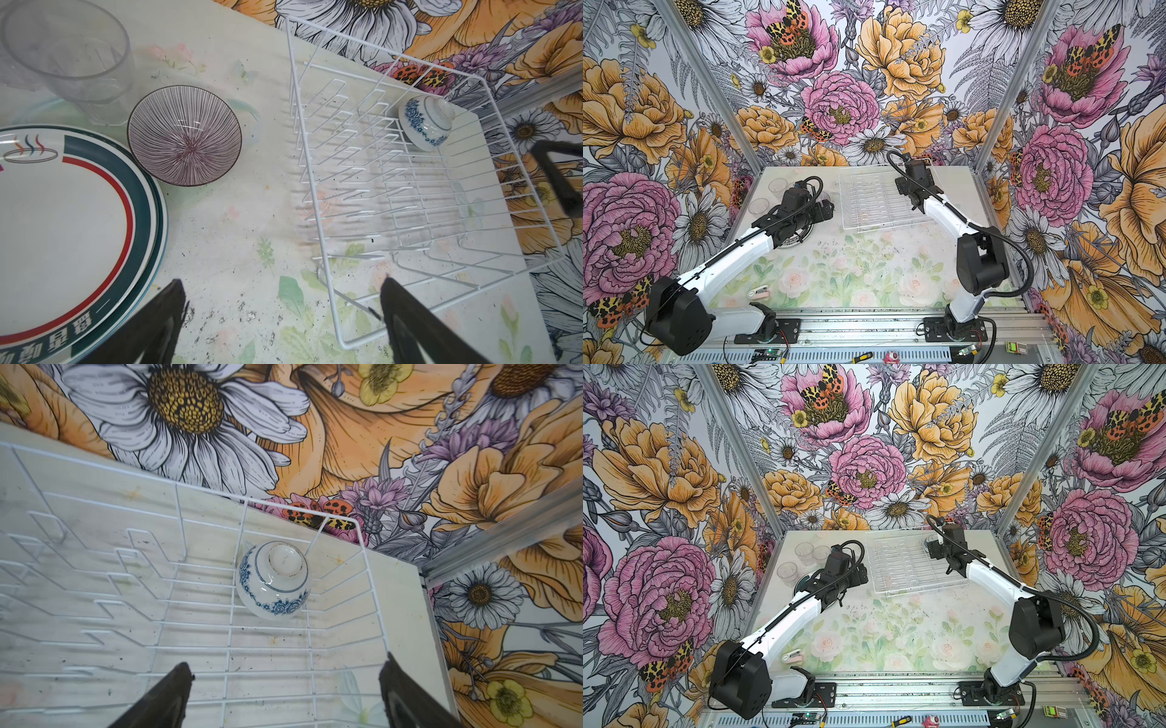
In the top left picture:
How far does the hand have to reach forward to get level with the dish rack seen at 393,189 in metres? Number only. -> 0.279
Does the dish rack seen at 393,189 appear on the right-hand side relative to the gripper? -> yep
